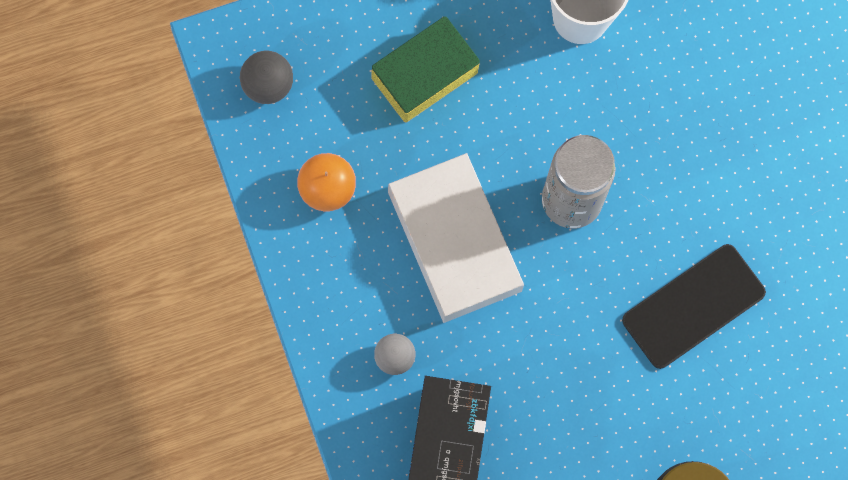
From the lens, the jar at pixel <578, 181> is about 8.1ft away.
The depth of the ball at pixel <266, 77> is 8.4ft.
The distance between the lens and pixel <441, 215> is 8.4ft.
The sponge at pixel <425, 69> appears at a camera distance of 8.5ft.
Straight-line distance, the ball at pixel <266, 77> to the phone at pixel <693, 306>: 1.7ft.
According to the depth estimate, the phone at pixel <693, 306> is 8.5ft from the camera.
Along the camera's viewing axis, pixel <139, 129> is 11.8ft out.
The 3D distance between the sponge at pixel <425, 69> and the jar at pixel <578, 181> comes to 0.8ft.
